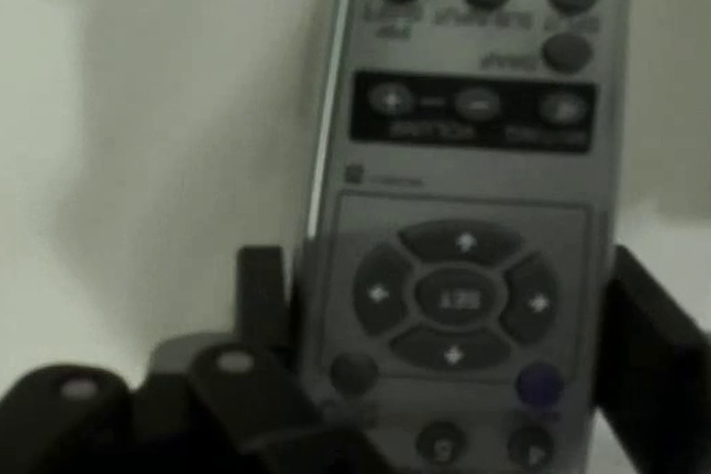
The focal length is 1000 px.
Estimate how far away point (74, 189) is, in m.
0.205
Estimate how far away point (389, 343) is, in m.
0.146
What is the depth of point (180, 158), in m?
0.204
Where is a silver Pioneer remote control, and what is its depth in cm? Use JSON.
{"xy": [458, 255], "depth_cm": 14.6}
